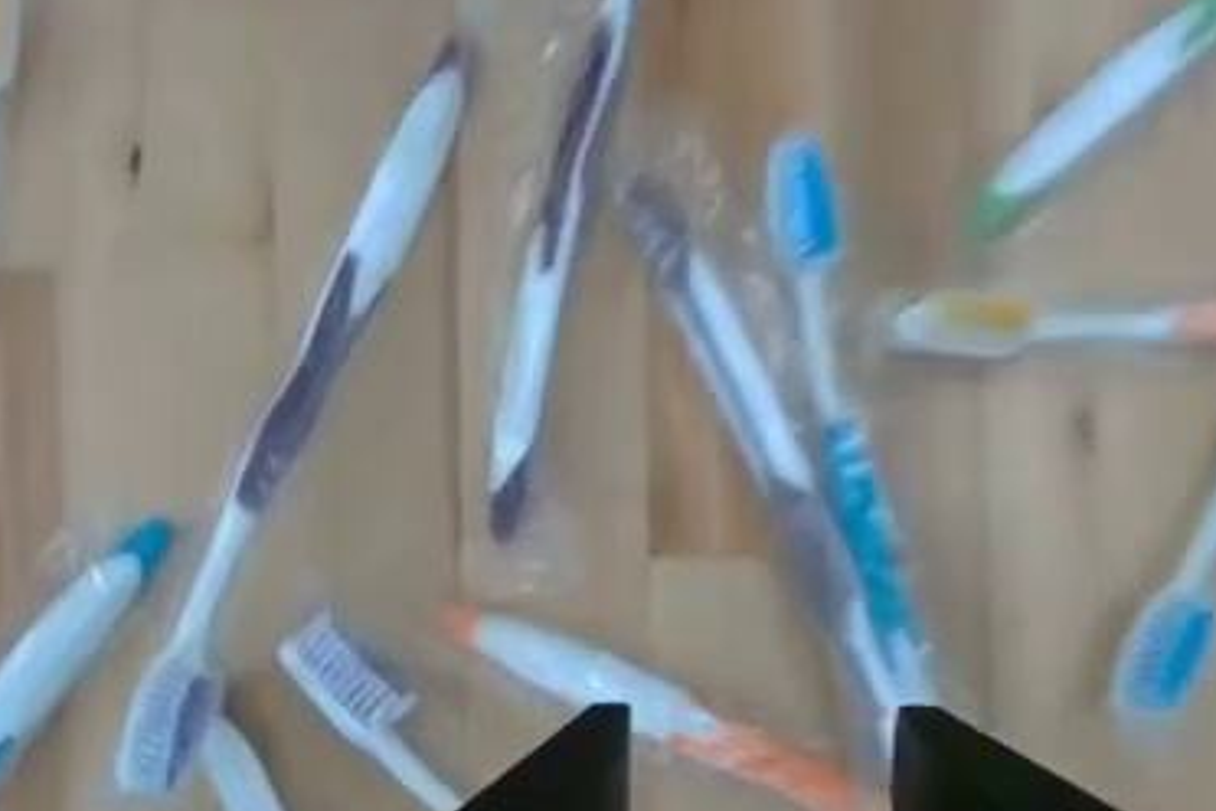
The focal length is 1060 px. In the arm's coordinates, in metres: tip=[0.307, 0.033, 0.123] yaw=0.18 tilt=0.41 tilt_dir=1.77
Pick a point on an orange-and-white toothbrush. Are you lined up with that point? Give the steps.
Orange-and-white toothbrush: at (671, 734)
Going straight down, the gripper lands at: (713, 677)
Error right in the picture ≈ -0.010 m
Error up in the picture ≈ -0.014 m
Picture right, in the arm's axes = (cos(yaw), sin(yaw)) = (cos(0.18), sin(0.18)) = (0.984, 0.179)
Picture up, in the arm's axes = (-sin(yaw), cos(yaw)) = (-0.179, 0.984)
Move = error right × picture right + error up × picture up = -0.010 × (0.984, 0.179) + (-0.014) × (-0.179, 0.984) = (-0.007, -0.016) m
New position = tip + move = (0.307, 0.033) + (-0.007, -0.016) = (0.300, 0.017) m
Length of the move = √((-0.007)² + (-0.016)²) = 0.017 m
Lined up (within 0.02 m)? 0.017 < 0.02, so yes
